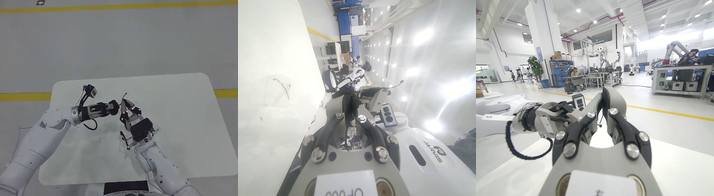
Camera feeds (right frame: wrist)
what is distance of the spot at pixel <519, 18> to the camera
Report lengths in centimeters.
approximately 491.4cm
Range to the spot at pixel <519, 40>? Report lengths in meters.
approximately 5.799m
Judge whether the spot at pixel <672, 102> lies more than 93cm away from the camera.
yes
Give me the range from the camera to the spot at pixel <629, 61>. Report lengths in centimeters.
approximately 646.6cm
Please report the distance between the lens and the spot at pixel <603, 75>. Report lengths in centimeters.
approximately 389.2cm
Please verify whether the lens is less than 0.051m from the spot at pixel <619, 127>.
no
